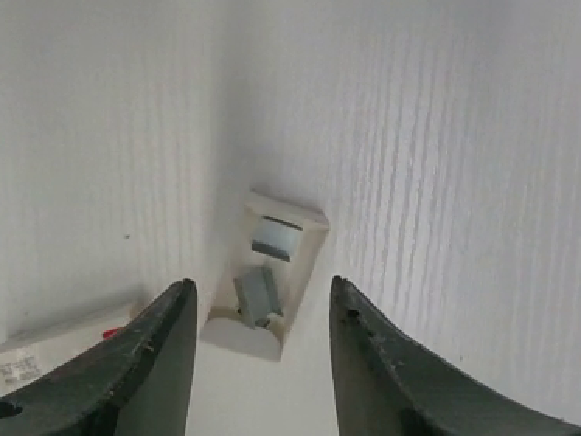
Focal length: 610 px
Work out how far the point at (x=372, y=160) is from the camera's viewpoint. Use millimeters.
211 mm
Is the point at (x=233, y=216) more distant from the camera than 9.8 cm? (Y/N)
Y
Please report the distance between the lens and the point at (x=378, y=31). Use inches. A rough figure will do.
8 in
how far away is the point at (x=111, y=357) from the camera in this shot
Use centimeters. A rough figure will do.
9 cm
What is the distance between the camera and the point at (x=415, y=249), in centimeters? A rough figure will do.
22 cm
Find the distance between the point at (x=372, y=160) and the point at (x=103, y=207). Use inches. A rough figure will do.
4 in
